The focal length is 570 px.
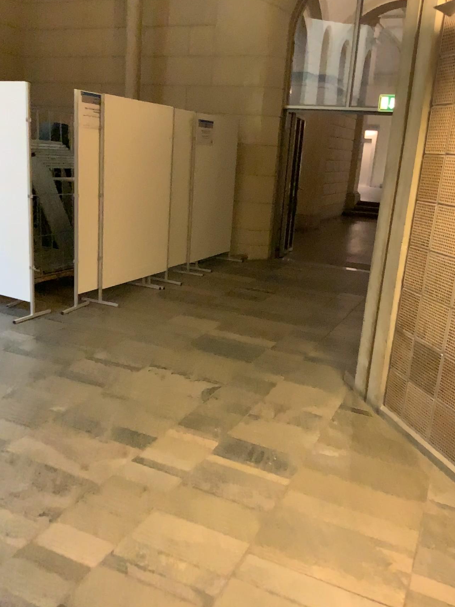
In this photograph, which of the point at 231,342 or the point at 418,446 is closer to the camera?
the point at 418,446

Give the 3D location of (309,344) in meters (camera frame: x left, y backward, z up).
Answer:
(-0.68, -4.71, -0.34)

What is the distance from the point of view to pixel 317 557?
2237 mm

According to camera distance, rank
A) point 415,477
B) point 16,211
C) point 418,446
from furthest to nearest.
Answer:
point 16,211, point 418,446, point 415,477

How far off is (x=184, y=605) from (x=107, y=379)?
1.95 m

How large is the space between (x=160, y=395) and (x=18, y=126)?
2553mm

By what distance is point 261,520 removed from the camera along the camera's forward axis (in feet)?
7.98

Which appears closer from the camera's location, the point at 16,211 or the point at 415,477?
the point at 415,477

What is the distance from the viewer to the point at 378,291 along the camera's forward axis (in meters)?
3.56

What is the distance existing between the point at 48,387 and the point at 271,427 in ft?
4.64

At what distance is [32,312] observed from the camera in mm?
4891

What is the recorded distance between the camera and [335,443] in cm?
314

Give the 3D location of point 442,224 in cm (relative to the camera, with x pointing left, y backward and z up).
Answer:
(-113, -299, 41)

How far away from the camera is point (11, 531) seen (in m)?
2.21

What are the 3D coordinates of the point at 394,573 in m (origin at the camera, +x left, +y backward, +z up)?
(-0.64, -2.19, -1.03)

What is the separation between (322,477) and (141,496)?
89 cm

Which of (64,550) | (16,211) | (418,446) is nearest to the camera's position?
(64,550)

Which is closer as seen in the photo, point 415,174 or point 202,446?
point 202,446

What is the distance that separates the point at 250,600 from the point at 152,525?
20.9 inches

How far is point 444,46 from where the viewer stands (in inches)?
115

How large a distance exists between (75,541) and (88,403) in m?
1.23

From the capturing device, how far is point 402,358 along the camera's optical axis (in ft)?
11.0

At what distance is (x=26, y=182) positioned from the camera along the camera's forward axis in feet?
15.2
